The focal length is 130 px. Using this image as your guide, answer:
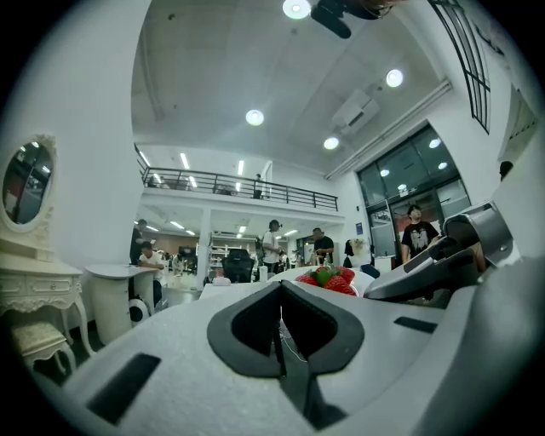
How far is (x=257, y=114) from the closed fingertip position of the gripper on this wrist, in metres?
4.491

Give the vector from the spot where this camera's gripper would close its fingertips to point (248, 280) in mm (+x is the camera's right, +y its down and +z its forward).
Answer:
(-475, 977, 1863)

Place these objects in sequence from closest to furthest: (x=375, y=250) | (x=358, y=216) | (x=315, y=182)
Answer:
(x=375, y=250) → (x=358, y=216) → (x=315, y=182)

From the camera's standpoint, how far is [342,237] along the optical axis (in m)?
5.417

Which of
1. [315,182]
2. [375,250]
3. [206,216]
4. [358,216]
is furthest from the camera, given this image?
[315,182]

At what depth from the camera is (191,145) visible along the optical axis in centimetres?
419.9

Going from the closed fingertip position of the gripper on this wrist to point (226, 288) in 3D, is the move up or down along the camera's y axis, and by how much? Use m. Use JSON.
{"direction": "down", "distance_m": 0.589}

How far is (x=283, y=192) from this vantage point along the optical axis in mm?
5069

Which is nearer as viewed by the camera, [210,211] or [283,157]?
[210,211]

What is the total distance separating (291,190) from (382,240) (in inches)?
159.29

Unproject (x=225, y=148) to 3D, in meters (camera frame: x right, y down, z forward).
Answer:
(-2.084, -2.831, 4.652)

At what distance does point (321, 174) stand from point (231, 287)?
632.8 cm

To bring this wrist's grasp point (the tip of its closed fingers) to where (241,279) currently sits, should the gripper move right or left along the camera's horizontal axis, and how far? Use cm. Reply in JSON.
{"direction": "left", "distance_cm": 58.5}

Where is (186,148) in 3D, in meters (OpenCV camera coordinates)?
(-4.178, -3.251, 4.857)

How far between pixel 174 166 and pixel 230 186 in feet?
15.771

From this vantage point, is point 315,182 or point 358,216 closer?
point 358,216

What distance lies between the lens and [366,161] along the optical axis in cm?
445.0

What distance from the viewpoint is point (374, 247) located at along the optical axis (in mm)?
3829

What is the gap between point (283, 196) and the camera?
5.034 metres

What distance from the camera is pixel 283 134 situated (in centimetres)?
461.7

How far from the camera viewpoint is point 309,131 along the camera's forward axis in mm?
4528

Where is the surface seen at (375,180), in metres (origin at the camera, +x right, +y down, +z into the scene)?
(4.077, -1.569, 4.411)

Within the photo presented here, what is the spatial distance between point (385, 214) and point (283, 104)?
5342 millimetres

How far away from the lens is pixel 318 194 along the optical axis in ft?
18.515

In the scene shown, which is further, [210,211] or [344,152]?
[344,152]

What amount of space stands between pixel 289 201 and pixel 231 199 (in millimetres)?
2273

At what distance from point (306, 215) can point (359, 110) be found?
3.923 metres
